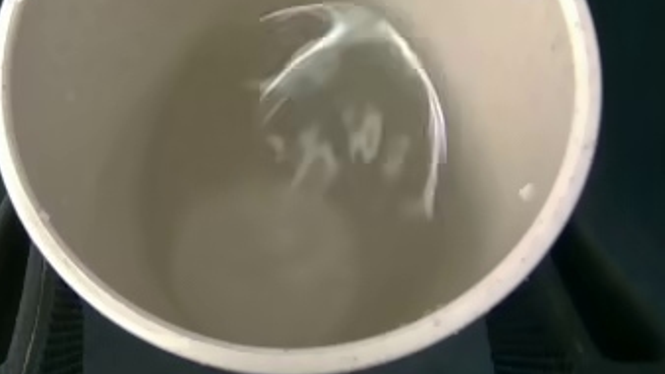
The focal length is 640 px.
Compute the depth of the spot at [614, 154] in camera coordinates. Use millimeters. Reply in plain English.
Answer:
Relative to the camera, the spot at [614, 154] sits at a depth of 266 millimeters.
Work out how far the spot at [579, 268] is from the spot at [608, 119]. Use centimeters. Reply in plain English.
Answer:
Taking depth into account, the spot at [579, 268] and the spot at [608, 119] are 18.2 centimeters apart.
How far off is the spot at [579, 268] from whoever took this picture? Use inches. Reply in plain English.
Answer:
The spot at [579, 268] sits 3.9 inches from the camera.
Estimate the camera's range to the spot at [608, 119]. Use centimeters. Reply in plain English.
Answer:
The spot at [608, 119] is at a depth of 26.3 centimeters.
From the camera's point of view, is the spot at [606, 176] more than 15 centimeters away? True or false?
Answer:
true
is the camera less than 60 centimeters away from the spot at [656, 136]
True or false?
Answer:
true
